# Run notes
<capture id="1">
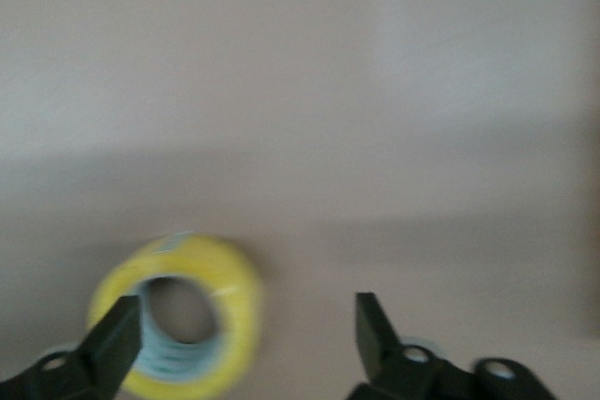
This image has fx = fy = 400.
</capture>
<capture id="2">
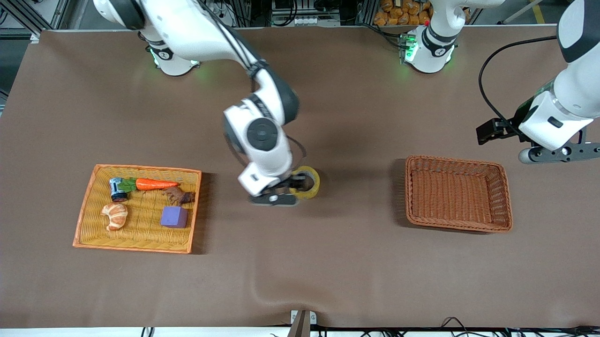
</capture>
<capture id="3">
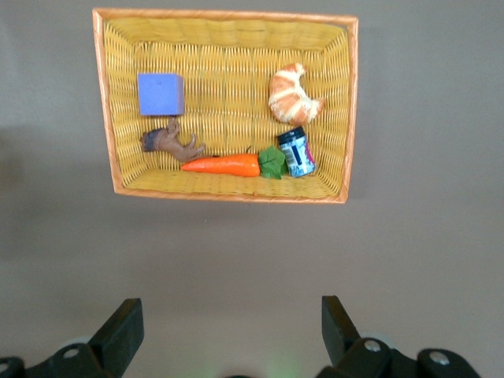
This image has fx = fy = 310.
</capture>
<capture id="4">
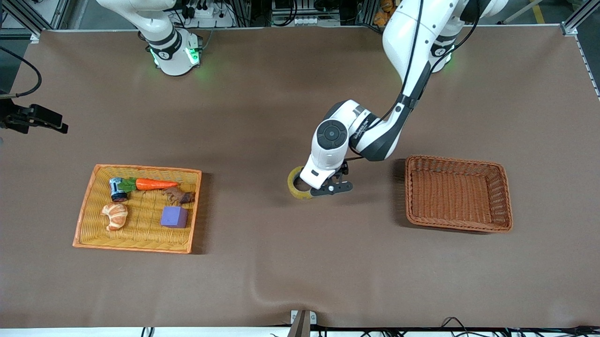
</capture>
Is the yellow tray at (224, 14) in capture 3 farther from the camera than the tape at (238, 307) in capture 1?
Yes
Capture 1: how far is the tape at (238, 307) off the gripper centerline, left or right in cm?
1.4 centimetres left
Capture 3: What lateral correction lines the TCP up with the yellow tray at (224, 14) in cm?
2.8 centimetres left
